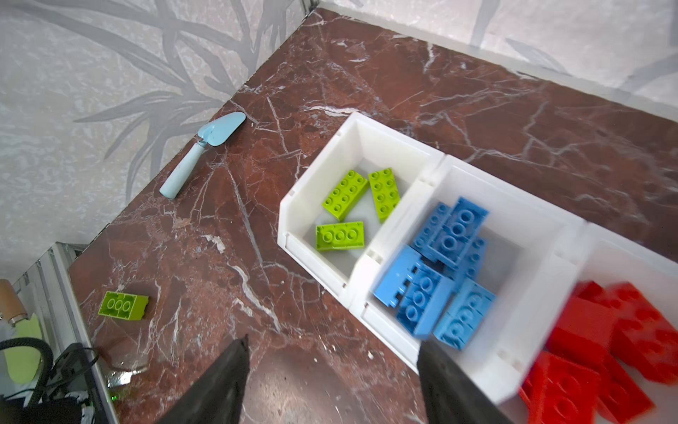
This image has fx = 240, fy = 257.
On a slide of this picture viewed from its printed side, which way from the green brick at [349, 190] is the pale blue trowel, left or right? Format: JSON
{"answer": "left"}

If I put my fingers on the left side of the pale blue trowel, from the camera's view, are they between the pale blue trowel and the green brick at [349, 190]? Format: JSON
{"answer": "no"}

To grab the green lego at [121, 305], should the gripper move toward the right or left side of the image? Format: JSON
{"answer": "left"}

